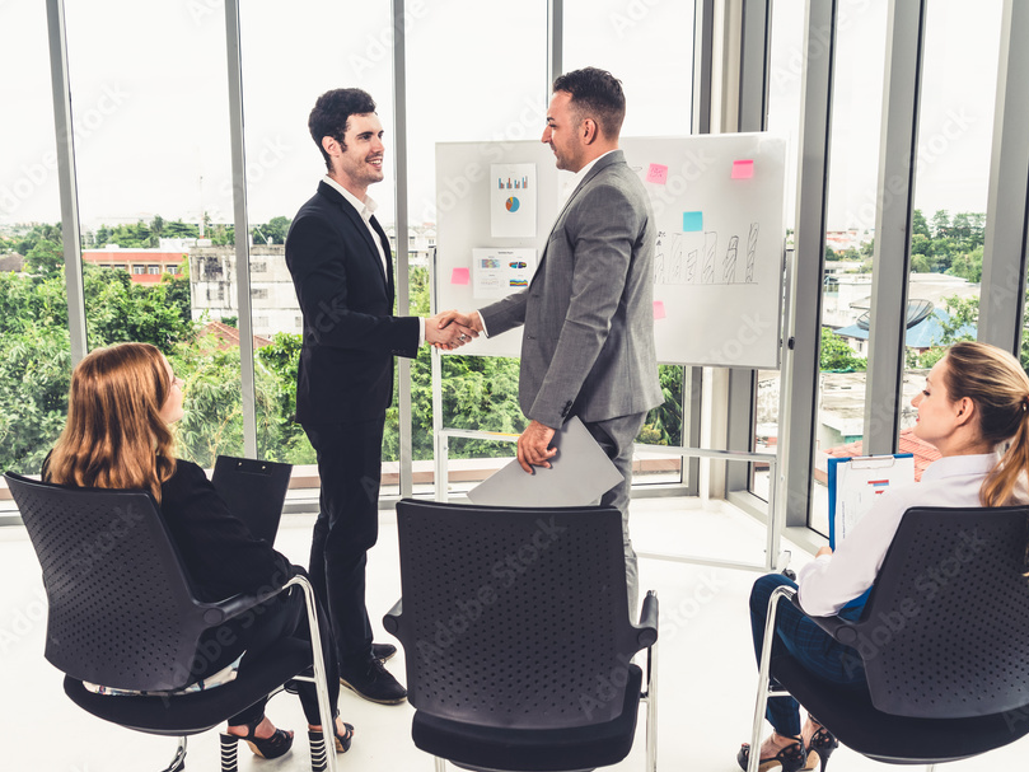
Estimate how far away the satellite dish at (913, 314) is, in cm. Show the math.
Opposite edges: (856, 326), (934, 307)
True size: about 31.0 cm
Size in pixels = sqrt((934 - 856)^2 + (326 - 307)^2) = 80 px
Focal length: about 850 px
Distance from the camera = focal length * true size / size in pixels = 850 * 31.0 / 80 = 329.4 cm
